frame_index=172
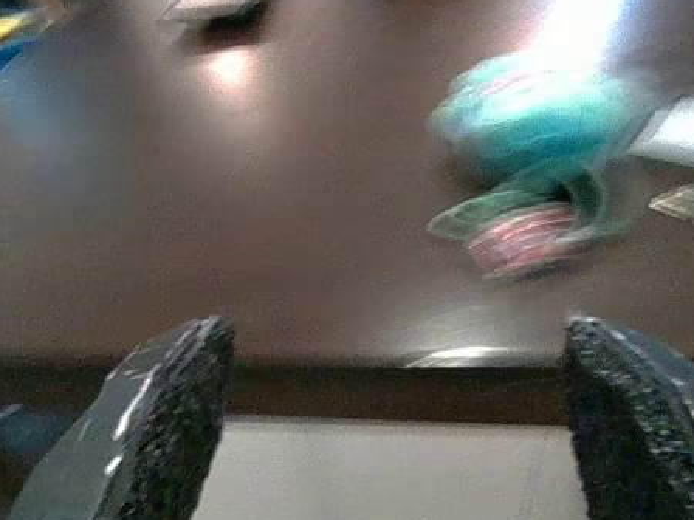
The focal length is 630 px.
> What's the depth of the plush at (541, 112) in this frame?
30.9cm
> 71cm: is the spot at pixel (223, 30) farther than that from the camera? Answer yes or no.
no
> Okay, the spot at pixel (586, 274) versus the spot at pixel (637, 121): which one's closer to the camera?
the spot at pixel (586, 274)
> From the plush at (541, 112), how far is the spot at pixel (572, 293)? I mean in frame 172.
10.9cm
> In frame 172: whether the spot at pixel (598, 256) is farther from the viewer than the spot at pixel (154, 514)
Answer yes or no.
yes
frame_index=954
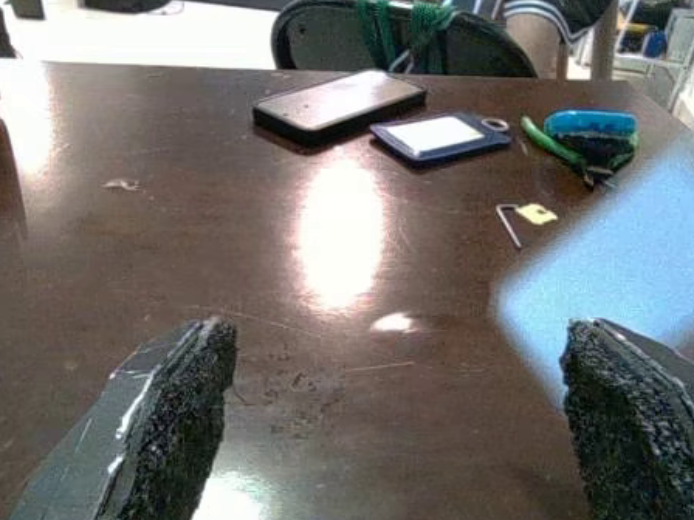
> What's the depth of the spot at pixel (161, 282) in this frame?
35.3cm
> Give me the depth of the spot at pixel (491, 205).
45.7cm
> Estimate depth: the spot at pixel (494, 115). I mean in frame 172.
31.4cm
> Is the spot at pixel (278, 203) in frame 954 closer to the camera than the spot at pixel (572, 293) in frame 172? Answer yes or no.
no
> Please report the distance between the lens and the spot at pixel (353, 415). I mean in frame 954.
28.0cm
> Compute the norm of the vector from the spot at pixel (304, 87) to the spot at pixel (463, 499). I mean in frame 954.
48.3cm
